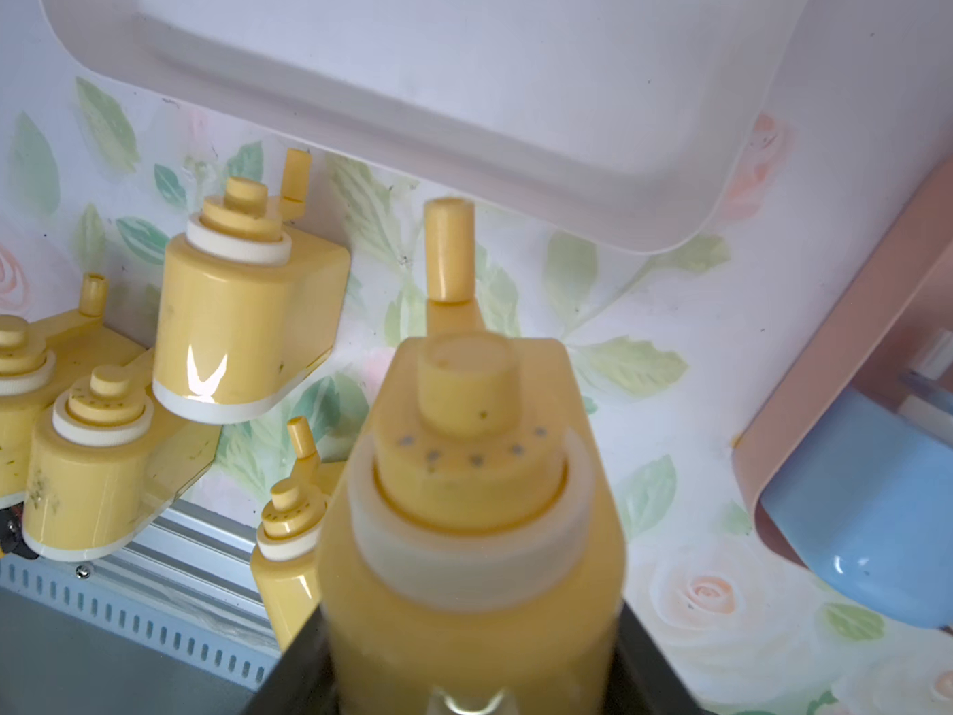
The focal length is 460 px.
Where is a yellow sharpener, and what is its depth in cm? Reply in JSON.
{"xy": [116, 455], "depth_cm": 19.5}
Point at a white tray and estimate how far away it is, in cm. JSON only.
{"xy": [543, 61], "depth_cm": 19.6}
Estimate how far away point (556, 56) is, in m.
0.195
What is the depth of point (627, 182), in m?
0.207
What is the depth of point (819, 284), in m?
0.210
